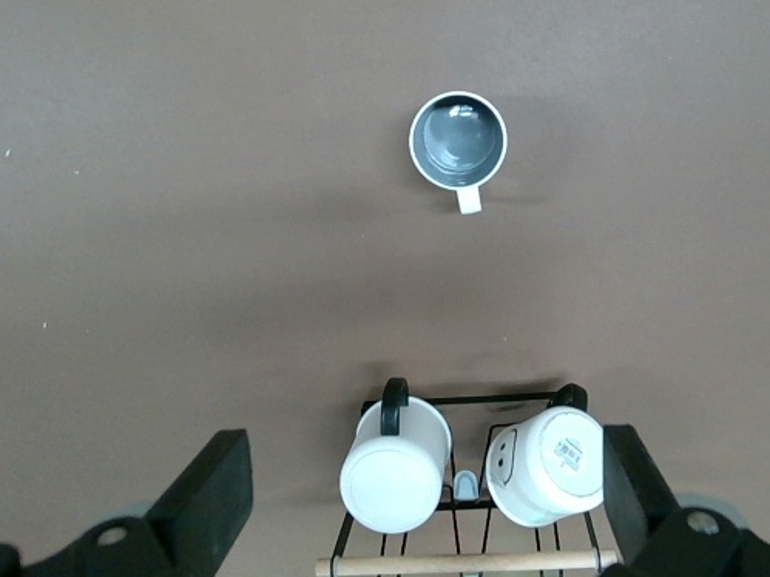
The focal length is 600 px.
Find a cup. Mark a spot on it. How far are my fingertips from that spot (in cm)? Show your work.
Where the fingertips would meet: pixel (427, 437), depth ≈ 16.4 cm
Cup: pixel (457, 136), depth ≈ 58.6 cm
Ahead = object depth − fingertip depth = 58.6 − 16.4 = 42.2 cm
Right of the fingertips ≈ 0.2 cm
Down from the fingertips ≈ -14.1 cm
Total distance = √(ahead² + right² + down²) = √(42.2² + 0.2² + (-14.1)²) = 44.5 cm
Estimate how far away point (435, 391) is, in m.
0.650
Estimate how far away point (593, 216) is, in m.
0.609
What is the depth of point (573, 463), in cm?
50.9
